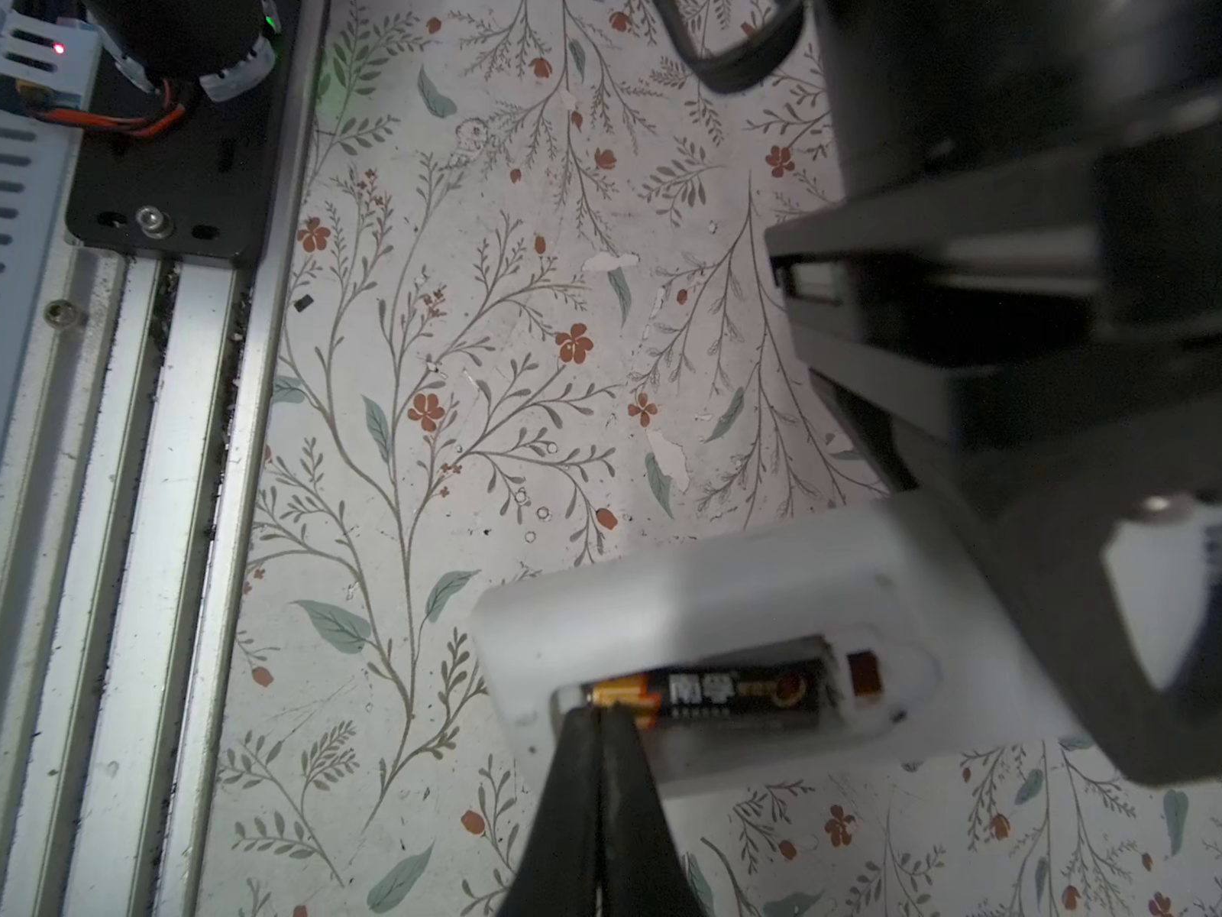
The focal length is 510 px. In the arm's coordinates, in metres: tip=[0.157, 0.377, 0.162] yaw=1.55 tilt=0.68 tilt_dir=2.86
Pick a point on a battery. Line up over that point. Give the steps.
Battery: pixel (685, 695)
Where the gripper would land: (531, 627)
Error right in the image ≈ 0.017 m
Error up in the image ≈ 0.006 m (as if seen from straight overhead; perspective puts the point's pixel below the landing spot)
Image right, in the arm's axes = (cos(yaw), sin(yaw)) = (cos(1.55), sin(1.55)) = (0.021, 1.000)
Image up, in the arm's axes = (-sin(yaw), cos(yaw)) = (-1.000, 0.021)
Move = error right · image right + error up · image up = 0.017 · (0.021, 1.000) + 0.006 · (-1.000, 0.021) = (-0.006, 0.017) m
Target = tip + move = (0.157, 0.377) + (-0.006, 0.017) = (0.151, 0.394) m
Distance to move = √((-0.006)² + 0.017²) = 0.018 m
Lined up to begin with (within 0.02 m)? 0.018 < 0.02, so yes
